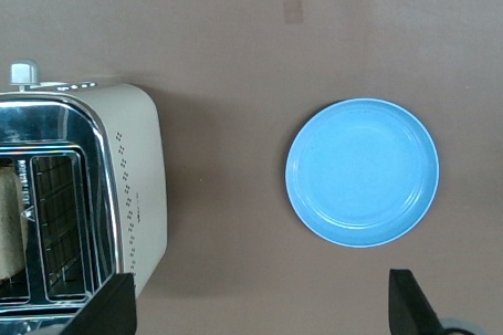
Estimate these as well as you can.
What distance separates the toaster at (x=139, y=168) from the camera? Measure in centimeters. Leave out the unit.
45.5
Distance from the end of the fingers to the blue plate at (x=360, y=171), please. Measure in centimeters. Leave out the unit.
41.5
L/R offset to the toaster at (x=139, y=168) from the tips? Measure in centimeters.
left by 15.2
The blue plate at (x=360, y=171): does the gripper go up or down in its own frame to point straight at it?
down
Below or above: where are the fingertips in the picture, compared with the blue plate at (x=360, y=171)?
below
